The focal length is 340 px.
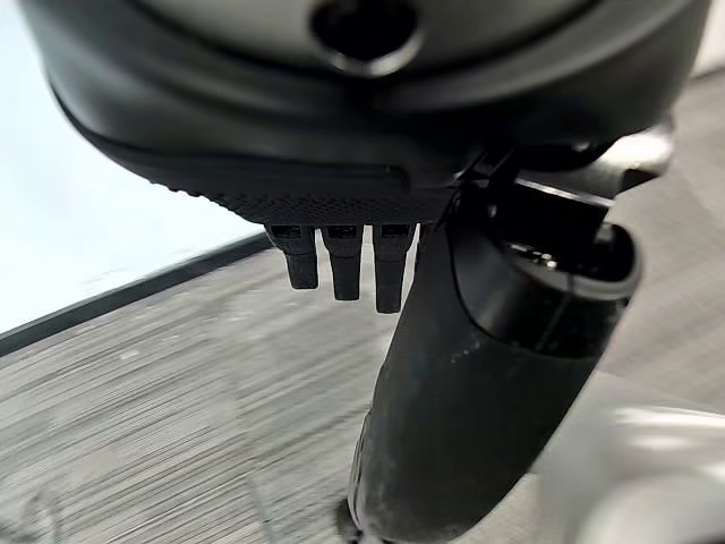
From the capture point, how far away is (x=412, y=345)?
2.98 inches

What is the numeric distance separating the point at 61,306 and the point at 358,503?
70.3 centimetres

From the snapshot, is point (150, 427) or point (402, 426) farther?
point (150, 427)

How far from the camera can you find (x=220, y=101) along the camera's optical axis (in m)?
0.047

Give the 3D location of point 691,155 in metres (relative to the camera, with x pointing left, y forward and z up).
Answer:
(-0.660, 0.721, 0.272)

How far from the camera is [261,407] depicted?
0.552 m

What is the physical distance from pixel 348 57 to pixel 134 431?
0.670 meters

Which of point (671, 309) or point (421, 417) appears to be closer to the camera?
point (421, 417)

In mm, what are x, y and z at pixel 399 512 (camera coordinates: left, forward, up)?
(-6, 91, -60)

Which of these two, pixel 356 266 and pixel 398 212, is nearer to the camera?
pixel 398 212

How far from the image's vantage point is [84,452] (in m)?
0.524

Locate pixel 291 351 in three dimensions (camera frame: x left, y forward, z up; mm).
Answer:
(145, 575, -112)

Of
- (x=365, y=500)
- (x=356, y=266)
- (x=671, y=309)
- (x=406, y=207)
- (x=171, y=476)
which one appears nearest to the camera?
(x=406, y=207)

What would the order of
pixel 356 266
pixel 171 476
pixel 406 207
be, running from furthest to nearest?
pixel 171 476, pixel 356 266, pixel 406 207

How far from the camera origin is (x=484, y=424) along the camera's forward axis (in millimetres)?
70

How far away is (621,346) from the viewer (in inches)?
23.83

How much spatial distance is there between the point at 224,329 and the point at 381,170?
0.589 m

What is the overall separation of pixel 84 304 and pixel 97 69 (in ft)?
2.325

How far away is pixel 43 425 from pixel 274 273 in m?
0.422

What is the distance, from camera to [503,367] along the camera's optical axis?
2.47 inches

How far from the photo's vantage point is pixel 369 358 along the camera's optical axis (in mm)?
578

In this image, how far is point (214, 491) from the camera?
0.520 meters
